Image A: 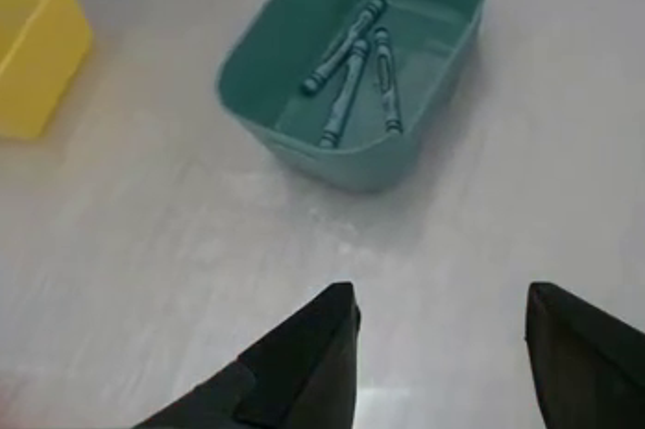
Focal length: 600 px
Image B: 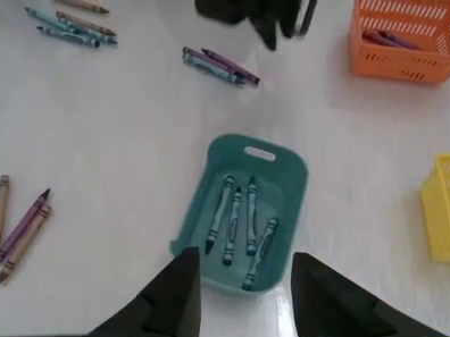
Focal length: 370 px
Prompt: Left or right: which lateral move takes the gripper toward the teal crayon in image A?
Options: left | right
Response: left

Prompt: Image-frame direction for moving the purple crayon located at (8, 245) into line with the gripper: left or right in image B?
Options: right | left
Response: right

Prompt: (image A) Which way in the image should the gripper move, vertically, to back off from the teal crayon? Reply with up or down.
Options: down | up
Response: down

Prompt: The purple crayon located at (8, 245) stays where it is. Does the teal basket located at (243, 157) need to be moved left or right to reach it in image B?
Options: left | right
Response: left

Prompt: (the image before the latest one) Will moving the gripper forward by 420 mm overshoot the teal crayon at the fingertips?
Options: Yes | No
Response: Yes

